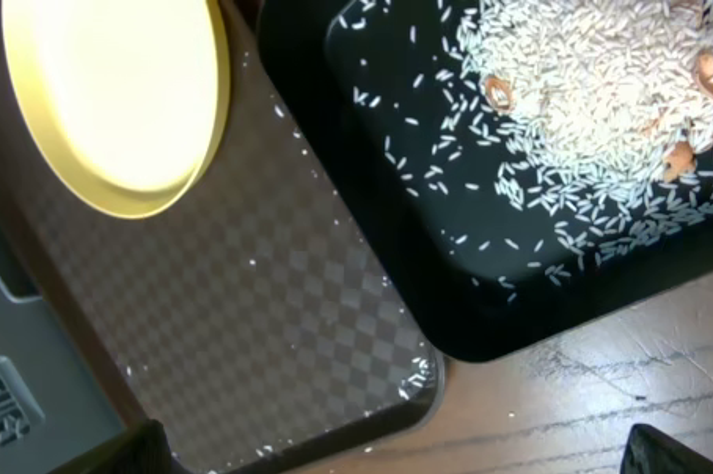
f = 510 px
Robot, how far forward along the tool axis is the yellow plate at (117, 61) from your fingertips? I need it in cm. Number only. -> 26.9
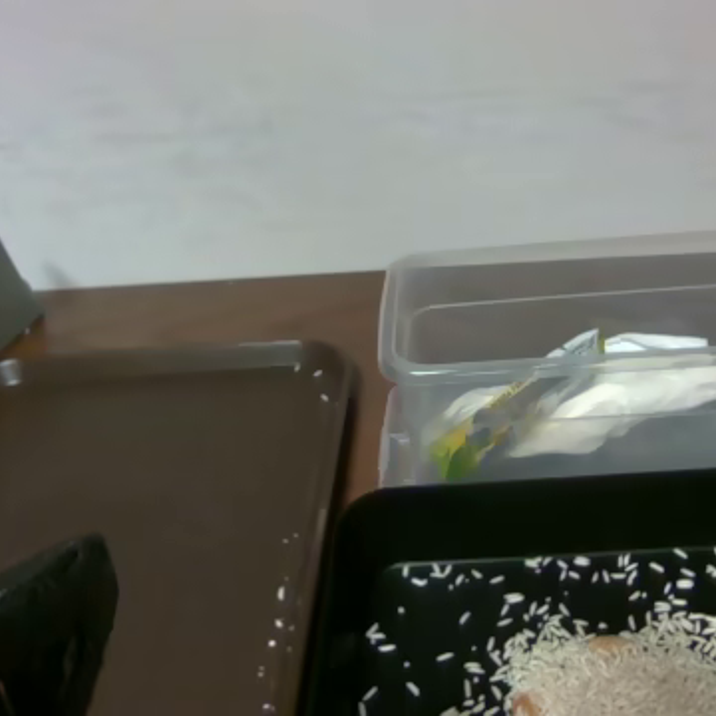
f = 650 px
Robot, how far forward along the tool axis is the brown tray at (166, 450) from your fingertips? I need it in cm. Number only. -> 26.1
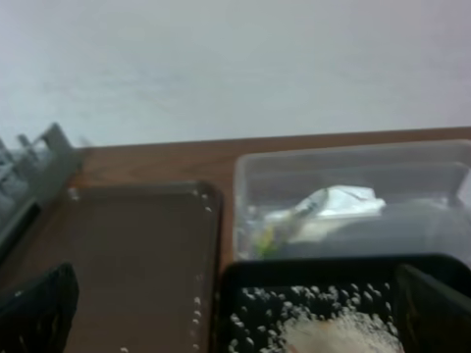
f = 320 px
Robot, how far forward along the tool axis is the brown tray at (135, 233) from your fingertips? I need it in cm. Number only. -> 32.4
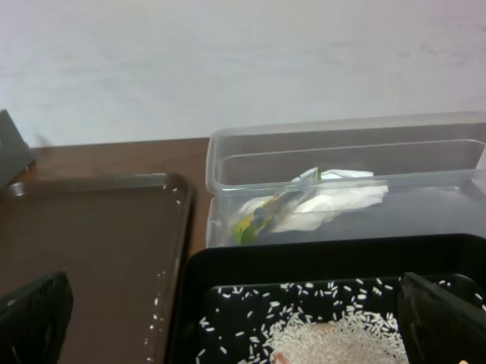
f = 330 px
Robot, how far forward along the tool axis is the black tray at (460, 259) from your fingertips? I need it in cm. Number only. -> 16.1
